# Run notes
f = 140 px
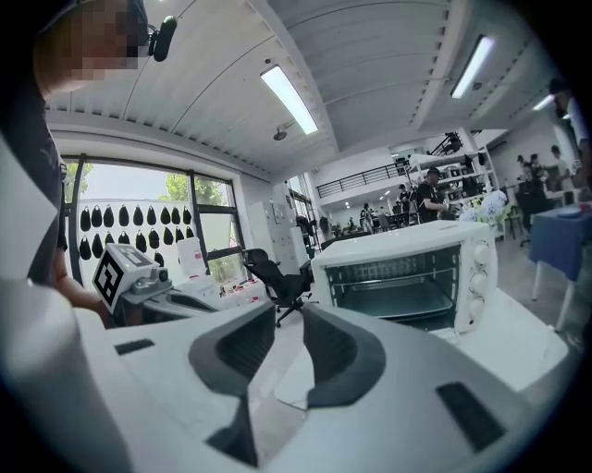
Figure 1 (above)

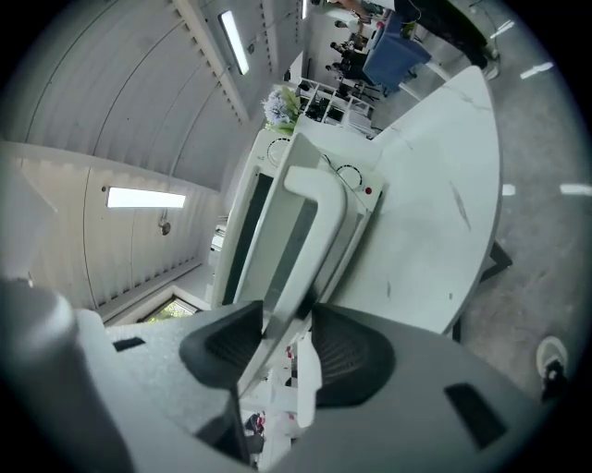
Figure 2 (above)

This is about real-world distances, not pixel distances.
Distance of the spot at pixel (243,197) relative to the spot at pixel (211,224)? 11.5 feet.
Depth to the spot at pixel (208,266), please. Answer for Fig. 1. 6.7 feet.
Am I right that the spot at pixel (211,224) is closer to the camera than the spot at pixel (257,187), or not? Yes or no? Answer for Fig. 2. No.
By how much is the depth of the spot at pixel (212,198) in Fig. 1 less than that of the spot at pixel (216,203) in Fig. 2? 2.3 feet.
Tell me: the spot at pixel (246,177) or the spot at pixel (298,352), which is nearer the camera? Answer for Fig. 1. The spot at pixel (298,352).
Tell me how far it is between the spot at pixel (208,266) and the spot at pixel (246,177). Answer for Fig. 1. 6.6 feet.
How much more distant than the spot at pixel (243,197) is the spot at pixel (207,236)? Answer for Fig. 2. 9.9 feet.
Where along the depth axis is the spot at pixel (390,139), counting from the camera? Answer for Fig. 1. 7.7 feet.
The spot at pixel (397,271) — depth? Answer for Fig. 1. 1.4 feet.
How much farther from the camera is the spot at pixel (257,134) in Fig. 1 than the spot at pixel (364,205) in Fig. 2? 6.0 feet.
